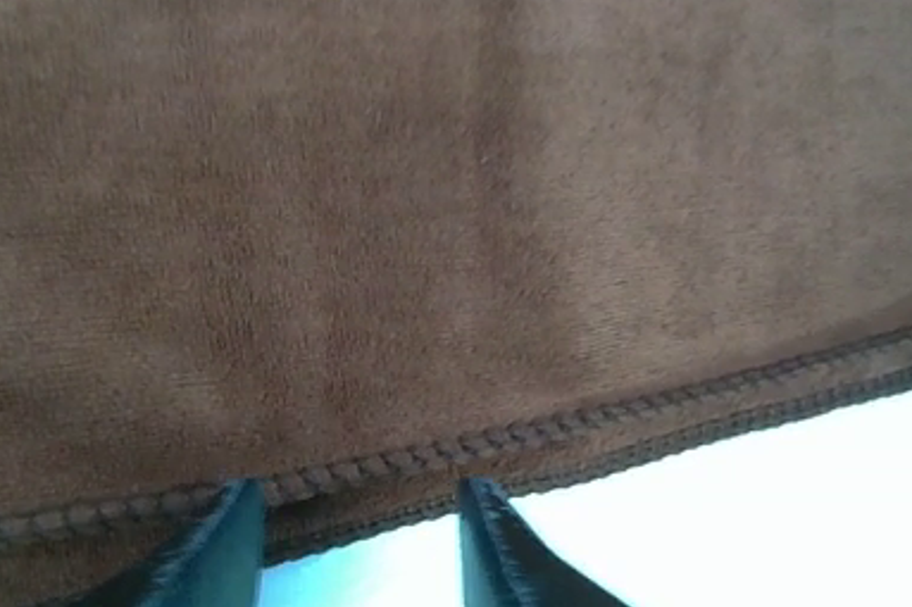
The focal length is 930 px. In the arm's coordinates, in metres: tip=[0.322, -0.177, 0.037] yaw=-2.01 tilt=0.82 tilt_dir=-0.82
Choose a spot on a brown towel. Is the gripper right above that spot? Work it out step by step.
Brown towel: at (353, 134)
Where the gripper would land: (323, 463)
Offset right in the image ≈ 0.006 m
Offset up in the image ≈ 0.059 m
Image right, in the arm's axes = (cos(yaw), sin(yaw)) = (cos(-2.01), sin(-2.01)) = (-0.425, -0.905)
Image up, in the arm's axes = (-sin(yaw), cos(yaw)) = (0.905, -0.425)
Move = offset right · image right + offset up · image up = 0.006 · (-0.425, -0.905) + 0.059 · (0.905, -0.425) = (0.051, -0.031) m
Target = tip + move = (0.322, -0.177) + (0.051, -0.031) = (0.373, -0.208) m
Length of the move = √(0.051² + (-0.031)²) = 0.060 m
Lined up (within 0.02 m)? 0.060 ≥ 0.02, so no
